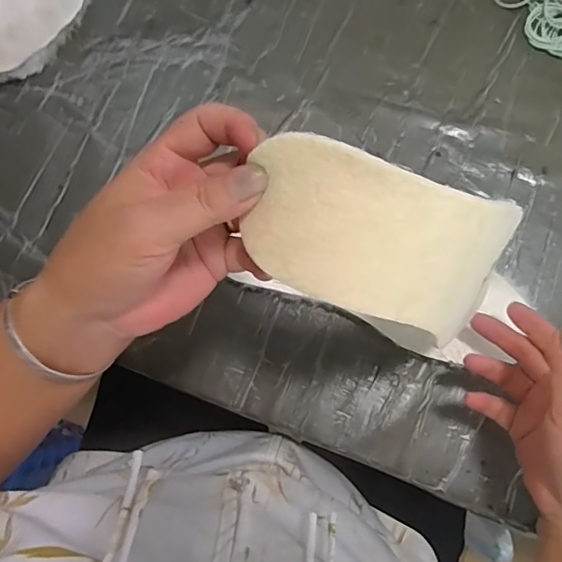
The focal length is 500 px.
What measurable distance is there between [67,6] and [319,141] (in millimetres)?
431

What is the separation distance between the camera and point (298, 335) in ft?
1.423

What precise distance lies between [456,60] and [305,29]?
150 mm

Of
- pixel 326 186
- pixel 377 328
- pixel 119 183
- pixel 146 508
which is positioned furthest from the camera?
pixel 377 328

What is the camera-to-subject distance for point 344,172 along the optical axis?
8.12 inches

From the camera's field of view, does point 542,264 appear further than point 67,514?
Yes

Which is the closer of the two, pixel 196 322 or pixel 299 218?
pixel 299 218

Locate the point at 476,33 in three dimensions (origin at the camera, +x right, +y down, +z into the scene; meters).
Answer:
(0.190, -0.239, 0.477)

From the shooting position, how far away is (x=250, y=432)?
0.461 m

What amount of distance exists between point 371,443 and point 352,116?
0.299 m

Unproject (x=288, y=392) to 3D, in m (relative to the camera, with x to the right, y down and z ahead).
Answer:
(0.007, 0.095, 0.426)

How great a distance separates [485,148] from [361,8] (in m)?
0.188

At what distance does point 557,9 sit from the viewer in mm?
466

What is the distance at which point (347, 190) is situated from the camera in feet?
0.686

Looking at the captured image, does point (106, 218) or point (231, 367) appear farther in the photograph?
point (231, 367)

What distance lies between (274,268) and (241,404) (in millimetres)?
234

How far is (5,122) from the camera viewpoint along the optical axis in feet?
1.640

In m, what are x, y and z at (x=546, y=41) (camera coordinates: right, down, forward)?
(0.253, -0.228, 0.467)

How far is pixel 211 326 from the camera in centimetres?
44.1

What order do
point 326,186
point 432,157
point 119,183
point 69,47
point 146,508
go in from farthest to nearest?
point 69,47, point 432,157, point 146,508, point 119,183, point 326,186

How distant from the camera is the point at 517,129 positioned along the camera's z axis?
0.454 meters

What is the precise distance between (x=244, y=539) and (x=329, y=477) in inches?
7.72

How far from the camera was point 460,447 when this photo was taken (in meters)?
0.404
